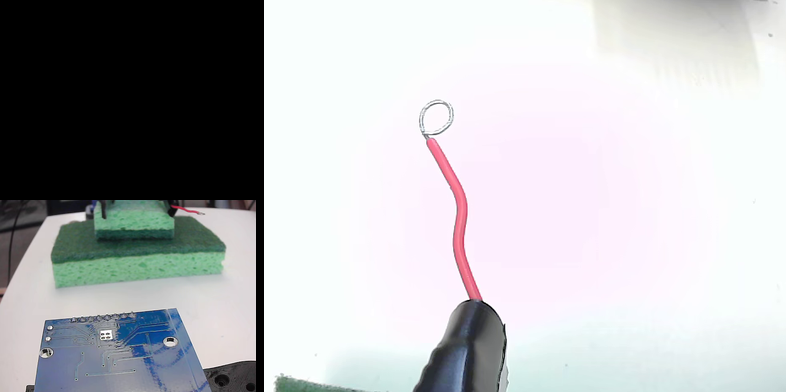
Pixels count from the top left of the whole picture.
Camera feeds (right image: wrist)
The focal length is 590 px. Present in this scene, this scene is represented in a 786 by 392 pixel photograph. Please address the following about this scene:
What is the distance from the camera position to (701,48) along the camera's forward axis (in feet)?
0.967

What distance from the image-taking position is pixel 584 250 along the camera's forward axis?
0.251 m

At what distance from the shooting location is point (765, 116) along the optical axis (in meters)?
0.273

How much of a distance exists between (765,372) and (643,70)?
0.163 metres

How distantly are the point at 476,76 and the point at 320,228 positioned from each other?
11.2 cm

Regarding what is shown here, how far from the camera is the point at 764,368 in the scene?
22.0 centimetres

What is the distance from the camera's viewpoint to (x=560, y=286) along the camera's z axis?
0.245 m

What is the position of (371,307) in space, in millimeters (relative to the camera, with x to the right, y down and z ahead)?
(-69, 50, 248)

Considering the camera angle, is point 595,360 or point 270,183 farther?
point 270,183

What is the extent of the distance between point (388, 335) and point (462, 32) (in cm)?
17.0

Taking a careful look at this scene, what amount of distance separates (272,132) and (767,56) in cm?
28.0

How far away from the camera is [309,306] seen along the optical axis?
250 mm

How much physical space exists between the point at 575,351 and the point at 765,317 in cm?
8.5

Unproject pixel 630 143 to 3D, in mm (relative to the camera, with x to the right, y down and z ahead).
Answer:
(50, -25, 272)

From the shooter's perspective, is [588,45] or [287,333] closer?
[287,333]

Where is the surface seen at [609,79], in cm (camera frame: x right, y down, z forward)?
(4.2, -5.9, 28.9)

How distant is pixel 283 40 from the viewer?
32.6 cm

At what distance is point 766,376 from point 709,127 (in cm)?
12.4

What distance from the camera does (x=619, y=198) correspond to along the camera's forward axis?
0.854 feet

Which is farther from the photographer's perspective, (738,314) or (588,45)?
(588,45)

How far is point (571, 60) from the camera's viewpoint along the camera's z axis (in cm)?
29.6
